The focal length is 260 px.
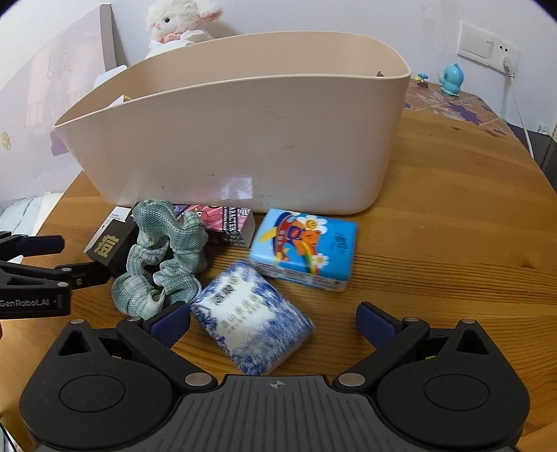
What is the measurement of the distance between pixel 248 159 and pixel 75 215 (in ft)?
0.849

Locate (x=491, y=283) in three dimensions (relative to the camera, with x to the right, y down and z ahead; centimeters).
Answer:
(17.3, 3.2, 15.7)

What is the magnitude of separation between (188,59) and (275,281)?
301 mm

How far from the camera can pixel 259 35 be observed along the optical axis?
0.233 metres

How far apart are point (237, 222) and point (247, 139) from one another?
0.203 ft

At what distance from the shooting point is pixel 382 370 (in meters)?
0.061

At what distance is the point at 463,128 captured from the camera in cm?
29.7

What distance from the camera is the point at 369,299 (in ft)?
0.541

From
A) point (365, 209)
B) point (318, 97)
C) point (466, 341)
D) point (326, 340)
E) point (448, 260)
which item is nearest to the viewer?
point (466, 341)

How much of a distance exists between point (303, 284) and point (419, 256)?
94 mm

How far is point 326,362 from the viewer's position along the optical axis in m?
0.144

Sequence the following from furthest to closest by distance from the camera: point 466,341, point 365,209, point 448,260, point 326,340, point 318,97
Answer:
point 365,209 → point 448,260 → point 326,340 → point 318,97 → point 466,341

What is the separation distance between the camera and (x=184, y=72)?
0.274m

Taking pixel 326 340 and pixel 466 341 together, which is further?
pixel 326 340

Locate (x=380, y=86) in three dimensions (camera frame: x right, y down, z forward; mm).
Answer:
(52, -80, 107)

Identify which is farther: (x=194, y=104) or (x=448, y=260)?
(x=448, y=260)

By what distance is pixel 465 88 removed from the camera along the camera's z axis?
1.313 feet

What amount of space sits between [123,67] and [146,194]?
214 millimetres

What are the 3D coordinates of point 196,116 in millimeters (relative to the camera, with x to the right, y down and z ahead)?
(-47, -73, 130)

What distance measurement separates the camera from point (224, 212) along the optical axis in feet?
0.626

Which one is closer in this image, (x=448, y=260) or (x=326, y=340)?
(x=326, y=340)

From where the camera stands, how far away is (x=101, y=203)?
0.258 metres
